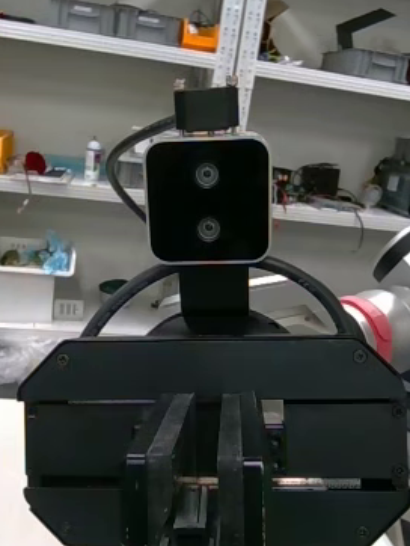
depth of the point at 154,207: 200mm
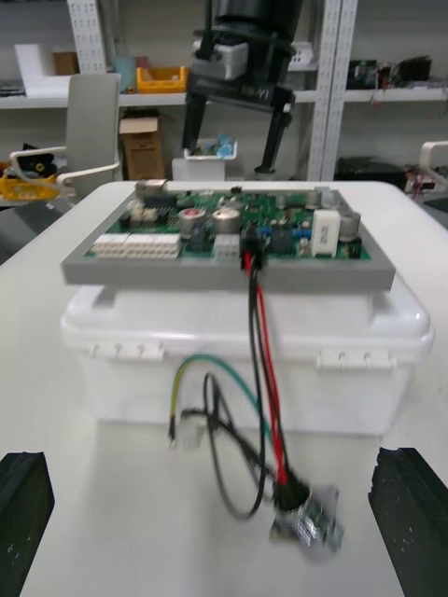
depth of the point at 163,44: 2430mm
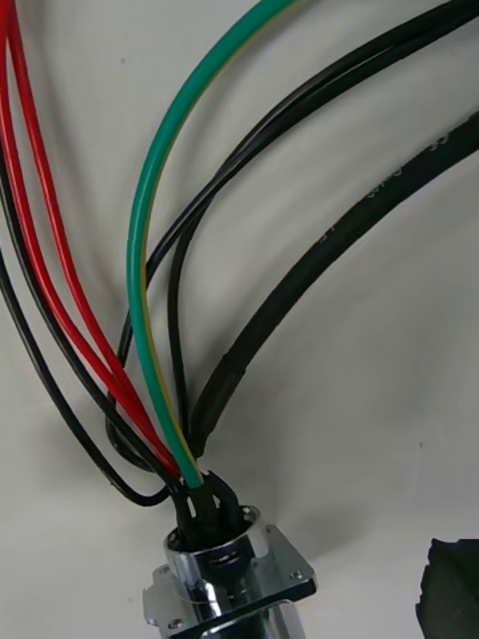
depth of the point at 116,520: 128mm
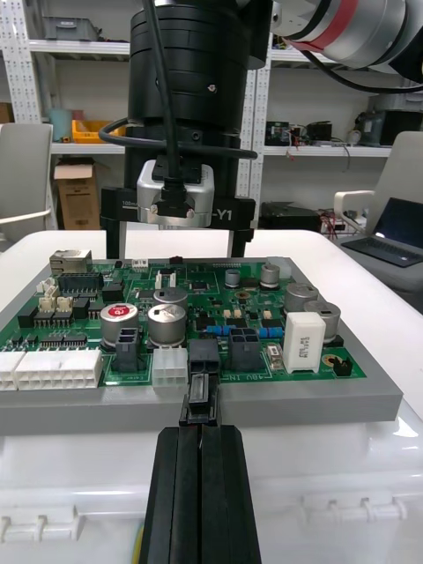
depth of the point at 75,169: 2277mm
